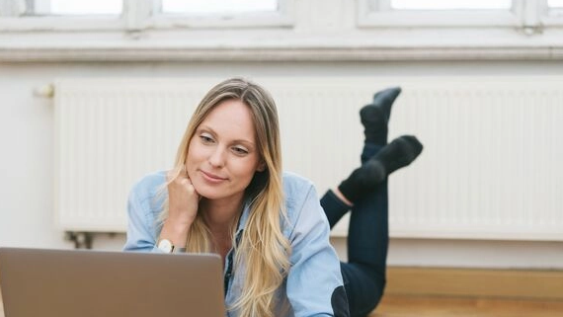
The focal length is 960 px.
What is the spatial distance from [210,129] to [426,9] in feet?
5.83

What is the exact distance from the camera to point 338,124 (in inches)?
127

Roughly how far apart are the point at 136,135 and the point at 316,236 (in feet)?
5.47

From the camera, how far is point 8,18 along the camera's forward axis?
3.57 metres

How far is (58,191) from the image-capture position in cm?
338

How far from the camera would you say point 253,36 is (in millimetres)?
3380

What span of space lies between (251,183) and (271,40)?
155 centimetres

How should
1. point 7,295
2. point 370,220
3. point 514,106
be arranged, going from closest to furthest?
point 7,295 < point 370,220 < point 514,106

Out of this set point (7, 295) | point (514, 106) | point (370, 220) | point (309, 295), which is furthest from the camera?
point (514, 106)

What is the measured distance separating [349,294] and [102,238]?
4.20 ft

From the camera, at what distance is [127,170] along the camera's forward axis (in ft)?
11.0

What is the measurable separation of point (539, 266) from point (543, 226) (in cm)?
18

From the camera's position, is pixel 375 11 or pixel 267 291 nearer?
pixel 267 291

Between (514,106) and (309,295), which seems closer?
(309,295)

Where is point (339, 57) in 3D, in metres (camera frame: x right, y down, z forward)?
(0.20, -0.34, 3.25)

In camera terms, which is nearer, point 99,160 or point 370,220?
point 370,220

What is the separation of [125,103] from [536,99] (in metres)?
1.39

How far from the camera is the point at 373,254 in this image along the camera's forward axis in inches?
102

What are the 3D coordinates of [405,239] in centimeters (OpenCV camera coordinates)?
(42, 28, 327)

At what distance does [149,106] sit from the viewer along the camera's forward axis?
10.9 ft

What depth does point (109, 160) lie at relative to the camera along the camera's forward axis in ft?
11.0

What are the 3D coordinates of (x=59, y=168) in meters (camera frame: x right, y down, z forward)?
(-0.78, 0.03, 3.39)

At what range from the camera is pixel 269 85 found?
325 cm
